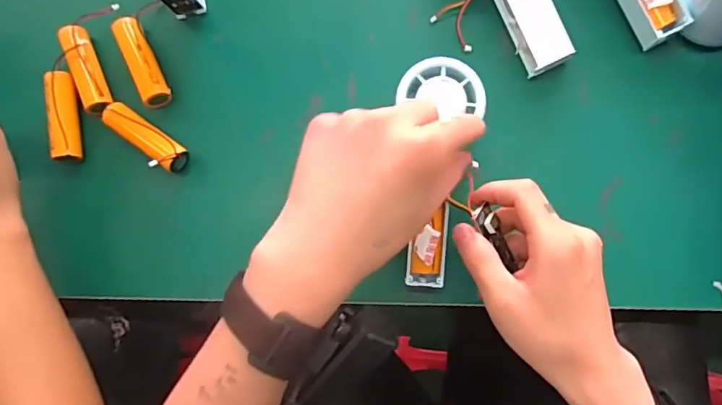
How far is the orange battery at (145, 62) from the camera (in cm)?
41.7
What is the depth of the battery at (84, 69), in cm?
41.3
